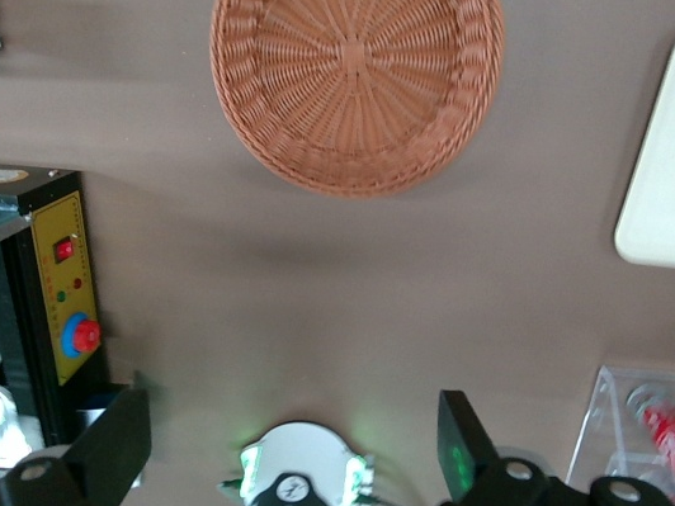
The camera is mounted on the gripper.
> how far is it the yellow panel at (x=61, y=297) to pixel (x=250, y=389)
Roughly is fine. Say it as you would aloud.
two hundred ninety millimetres
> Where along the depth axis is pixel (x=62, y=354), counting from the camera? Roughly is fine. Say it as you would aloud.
six hundred eleven millimetres
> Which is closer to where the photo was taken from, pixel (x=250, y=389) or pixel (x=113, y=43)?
pixel (x=113, y=43)
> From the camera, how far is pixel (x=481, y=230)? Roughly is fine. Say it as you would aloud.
six hundred three millimetres
